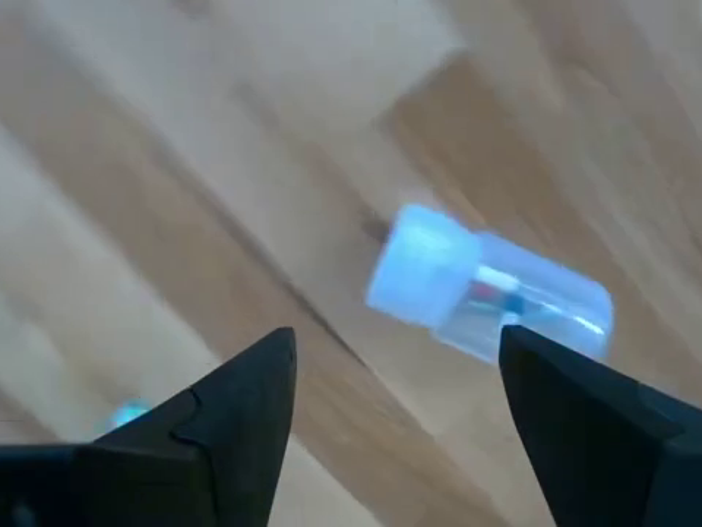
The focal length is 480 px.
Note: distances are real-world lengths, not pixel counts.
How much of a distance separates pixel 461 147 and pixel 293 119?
52 mm

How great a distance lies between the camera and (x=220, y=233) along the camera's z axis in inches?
6.36

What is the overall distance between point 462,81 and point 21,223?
6.25 inches

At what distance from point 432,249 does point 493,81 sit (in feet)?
0.168

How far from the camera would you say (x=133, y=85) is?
14.8 centimetres

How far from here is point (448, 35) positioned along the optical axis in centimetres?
13.2

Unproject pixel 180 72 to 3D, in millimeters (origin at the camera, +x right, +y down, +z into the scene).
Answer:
(-52, -58, 145)

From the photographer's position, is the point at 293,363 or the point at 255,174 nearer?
the point at 293,363

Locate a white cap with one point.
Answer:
(420, 267)

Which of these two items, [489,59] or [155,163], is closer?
[489,59]

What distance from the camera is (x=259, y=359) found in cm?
8.6

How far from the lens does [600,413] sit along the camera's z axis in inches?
2.70

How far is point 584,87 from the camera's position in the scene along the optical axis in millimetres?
131

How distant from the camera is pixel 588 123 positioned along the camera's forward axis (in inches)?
5.29

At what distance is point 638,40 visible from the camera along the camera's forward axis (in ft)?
0.412

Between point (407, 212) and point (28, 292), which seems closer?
point (407, 212)

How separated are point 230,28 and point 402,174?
6.7cm

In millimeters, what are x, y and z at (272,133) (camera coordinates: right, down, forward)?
(-24, -40, 148)
